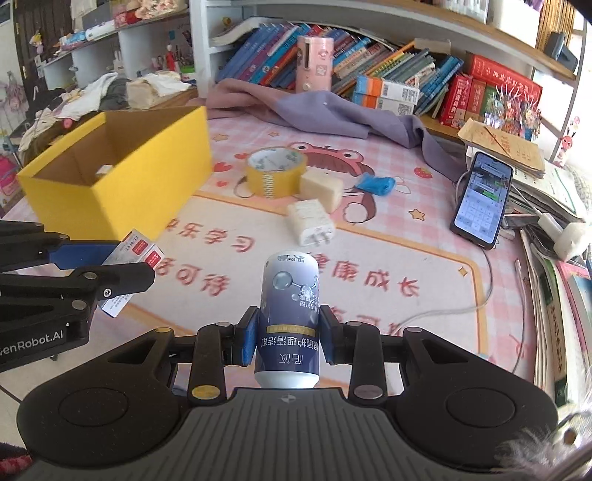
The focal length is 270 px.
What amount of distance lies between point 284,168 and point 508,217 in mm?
382

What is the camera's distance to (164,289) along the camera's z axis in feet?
0.908

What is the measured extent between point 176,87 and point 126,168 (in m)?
0.422

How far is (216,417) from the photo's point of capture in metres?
0.048

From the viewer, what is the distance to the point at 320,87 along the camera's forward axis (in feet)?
1.839

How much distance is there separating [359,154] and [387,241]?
22.9cm

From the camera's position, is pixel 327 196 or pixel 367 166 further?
pixel 367 166

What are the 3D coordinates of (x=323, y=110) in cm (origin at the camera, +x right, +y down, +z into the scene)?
(7.5, -27.7, 51.2)

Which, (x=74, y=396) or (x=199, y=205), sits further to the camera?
(x=199, y=205)

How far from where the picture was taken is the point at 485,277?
292 mm

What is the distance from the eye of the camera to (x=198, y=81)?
0.634 metres

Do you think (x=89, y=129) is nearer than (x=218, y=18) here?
Yes

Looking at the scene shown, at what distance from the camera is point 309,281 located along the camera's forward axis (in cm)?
13.5

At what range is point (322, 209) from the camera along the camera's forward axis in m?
0.330

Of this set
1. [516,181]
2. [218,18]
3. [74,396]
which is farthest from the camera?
[218,18]

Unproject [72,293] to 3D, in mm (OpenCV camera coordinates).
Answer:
(-95, 21, 94)

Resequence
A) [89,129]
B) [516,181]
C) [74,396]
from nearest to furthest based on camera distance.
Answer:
[74,396] → [516,181] → [89,129]

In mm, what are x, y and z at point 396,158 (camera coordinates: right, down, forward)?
(212, -169, 486)

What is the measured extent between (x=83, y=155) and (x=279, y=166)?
1.175 ft

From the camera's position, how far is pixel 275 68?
0.623 meters

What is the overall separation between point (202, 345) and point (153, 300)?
0.724ft

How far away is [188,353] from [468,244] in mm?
385

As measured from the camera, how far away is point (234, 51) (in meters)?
0.661
